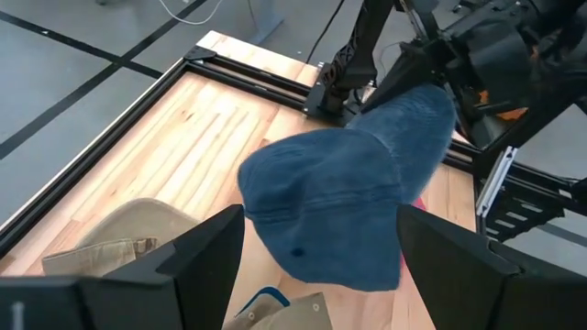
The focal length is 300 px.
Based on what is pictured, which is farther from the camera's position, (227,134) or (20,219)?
(227,134)

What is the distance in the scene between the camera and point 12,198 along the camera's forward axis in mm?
1319

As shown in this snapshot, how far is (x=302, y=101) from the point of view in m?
0.715

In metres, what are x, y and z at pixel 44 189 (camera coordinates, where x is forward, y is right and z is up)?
(0.477, -0.409, -0.035)

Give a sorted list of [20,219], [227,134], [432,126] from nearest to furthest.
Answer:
1. [432,126]
2. [20,219]
3. [227,134]

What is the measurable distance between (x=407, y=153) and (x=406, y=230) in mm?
157

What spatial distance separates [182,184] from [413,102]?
1.397 feet

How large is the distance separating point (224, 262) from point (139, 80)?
2140 millimetres

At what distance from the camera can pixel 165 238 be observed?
48.1cm

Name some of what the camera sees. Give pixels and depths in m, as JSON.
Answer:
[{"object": "lifted hat", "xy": [348, 202], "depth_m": 0.220}]

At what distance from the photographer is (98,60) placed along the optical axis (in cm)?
193.3

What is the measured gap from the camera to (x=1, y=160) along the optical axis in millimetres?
1413

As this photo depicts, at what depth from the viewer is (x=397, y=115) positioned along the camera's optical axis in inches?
10.64

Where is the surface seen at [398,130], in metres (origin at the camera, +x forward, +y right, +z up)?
(0.257, 0.089, 0.032)

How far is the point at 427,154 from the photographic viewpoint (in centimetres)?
24.5

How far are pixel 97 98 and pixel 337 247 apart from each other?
199.4cm

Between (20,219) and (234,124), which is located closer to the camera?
(20,219)

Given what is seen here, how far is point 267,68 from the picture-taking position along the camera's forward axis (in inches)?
30.61
